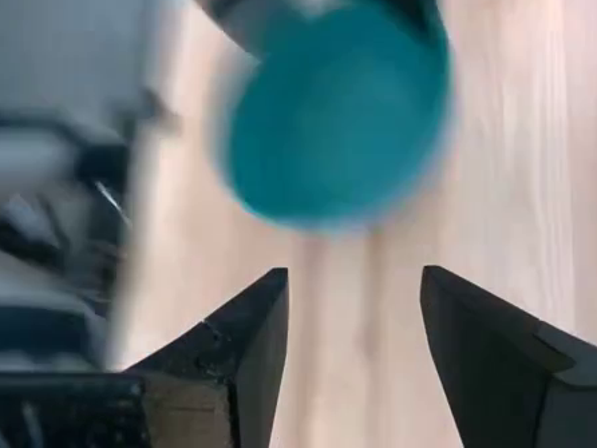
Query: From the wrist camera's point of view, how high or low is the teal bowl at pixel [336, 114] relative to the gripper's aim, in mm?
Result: Up: 20mm
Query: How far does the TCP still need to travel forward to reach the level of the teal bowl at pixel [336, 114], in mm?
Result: 157mm
